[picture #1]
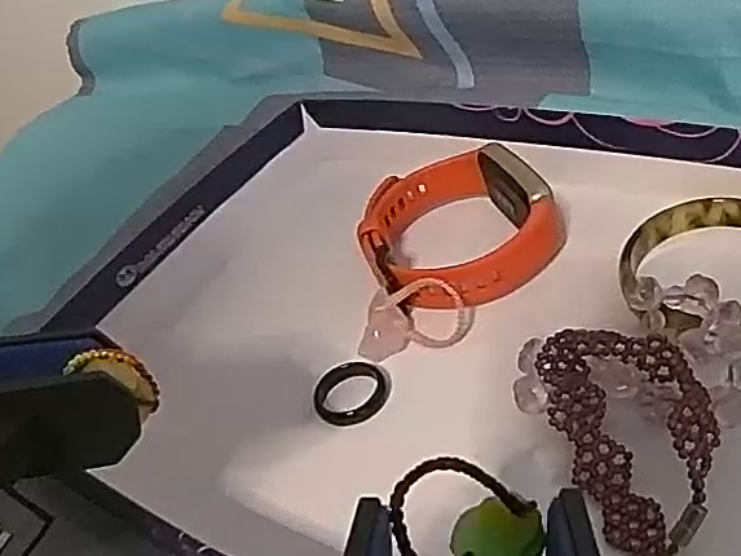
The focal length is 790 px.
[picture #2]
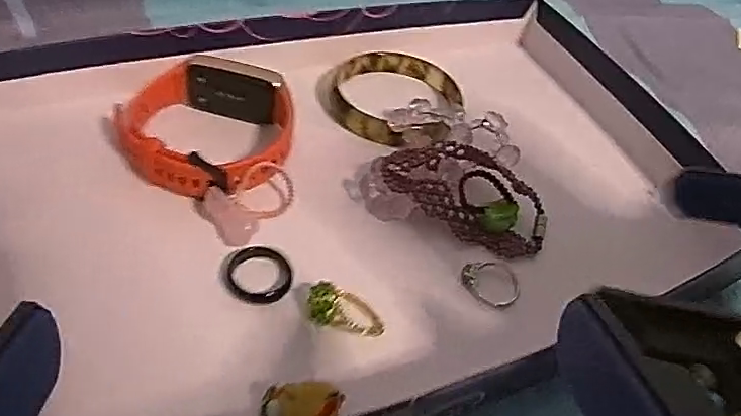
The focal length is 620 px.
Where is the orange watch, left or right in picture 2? Left.
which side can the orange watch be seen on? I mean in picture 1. Right.
